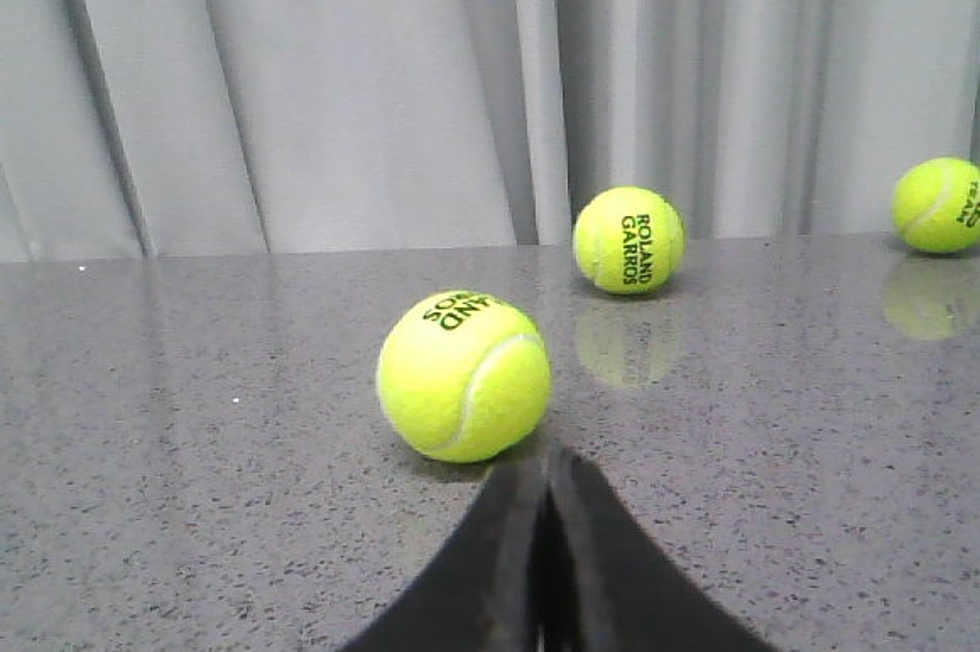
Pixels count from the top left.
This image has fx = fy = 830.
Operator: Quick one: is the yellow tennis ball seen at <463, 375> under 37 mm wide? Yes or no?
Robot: No
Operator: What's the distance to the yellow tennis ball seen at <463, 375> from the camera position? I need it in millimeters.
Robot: Around 301 mm
